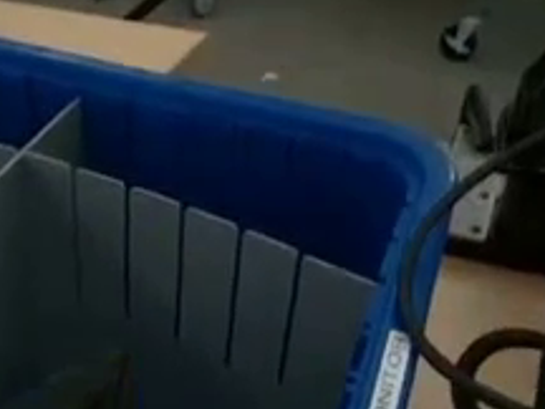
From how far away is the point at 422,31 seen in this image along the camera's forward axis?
2853mm

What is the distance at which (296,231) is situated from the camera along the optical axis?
1.566 ft

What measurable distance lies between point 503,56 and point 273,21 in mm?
795

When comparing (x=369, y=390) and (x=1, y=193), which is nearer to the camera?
(x=369, y=390)

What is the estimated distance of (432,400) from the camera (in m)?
0.555

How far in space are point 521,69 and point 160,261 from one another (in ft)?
7.970

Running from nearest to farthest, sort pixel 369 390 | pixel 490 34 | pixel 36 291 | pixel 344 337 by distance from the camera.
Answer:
1. pixel 369 390
2. pixel 344 337
3. pixel 36 291
4. pixel 490 34

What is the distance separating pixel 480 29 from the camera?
2857 millimetres

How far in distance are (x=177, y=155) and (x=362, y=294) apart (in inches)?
6.37

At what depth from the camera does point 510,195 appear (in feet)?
2.179

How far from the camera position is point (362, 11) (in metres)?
2.985

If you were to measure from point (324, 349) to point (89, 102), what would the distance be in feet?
0.671

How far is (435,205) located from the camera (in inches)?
15.16

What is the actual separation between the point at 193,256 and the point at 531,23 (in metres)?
2.794

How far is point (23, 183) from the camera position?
42.9 cm

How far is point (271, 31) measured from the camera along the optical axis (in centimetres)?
282.7

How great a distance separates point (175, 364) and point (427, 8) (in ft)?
9.036

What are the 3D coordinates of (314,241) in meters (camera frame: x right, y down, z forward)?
(0.024, 0.022, 0.475)

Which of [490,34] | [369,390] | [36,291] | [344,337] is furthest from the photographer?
[490,34]

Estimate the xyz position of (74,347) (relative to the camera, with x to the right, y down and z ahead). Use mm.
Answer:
(-120, 86, 489)

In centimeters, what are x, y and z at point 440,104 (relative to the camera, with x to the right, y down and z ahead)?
(49.6, -29.3, 243.4)

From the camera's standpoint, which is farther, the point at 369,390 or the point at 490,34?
the point at 490,34
